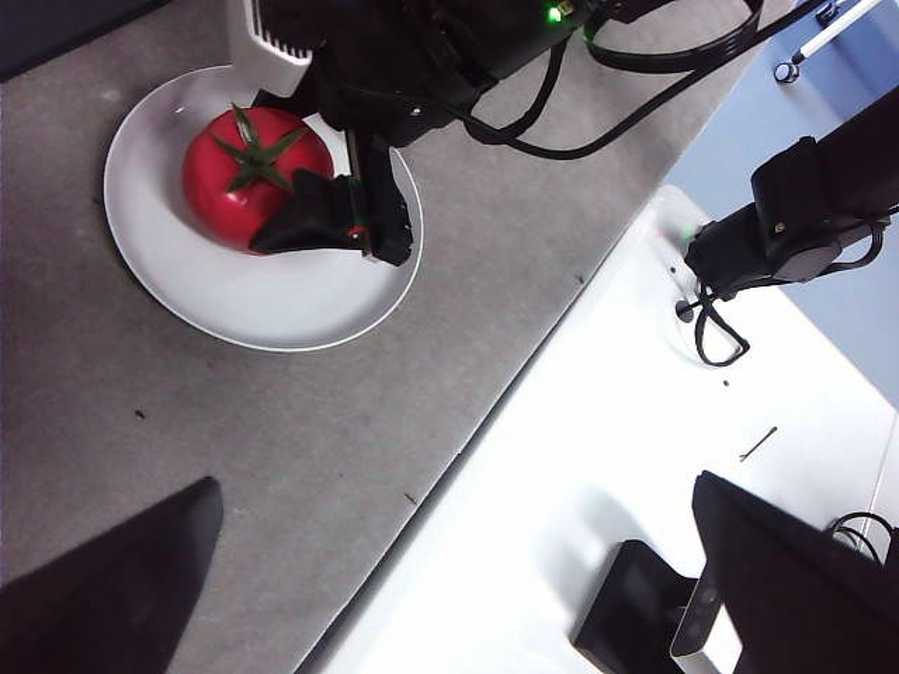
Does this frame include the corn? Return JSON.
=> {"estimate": false}
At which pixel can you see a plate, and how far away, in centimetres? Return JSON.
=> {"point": [283, 301], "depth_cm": 39}
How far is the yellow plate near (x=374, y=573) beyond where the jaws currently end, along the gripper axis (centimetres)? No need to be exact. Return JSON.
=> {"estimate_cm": null}
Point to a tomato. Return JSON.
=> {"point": [254, 174]}
